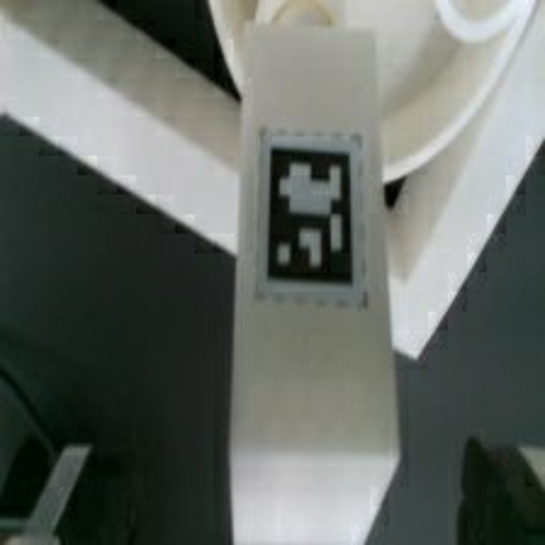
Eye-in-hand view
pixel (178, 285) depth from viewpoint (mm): 192
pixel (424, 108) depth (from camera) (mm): 131
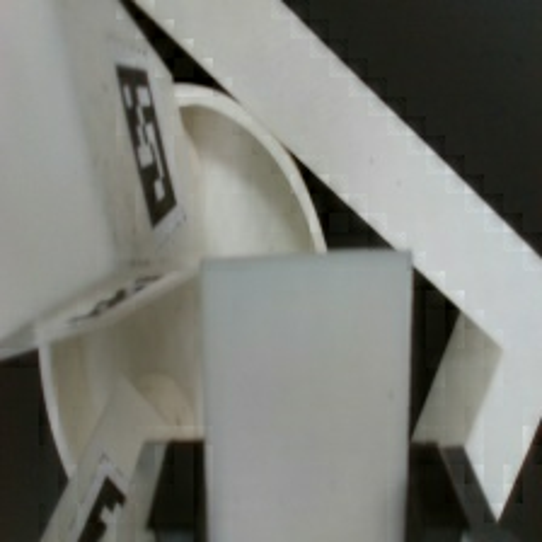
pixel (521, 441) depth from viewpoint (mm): 135
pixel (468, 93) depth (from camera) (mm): 146
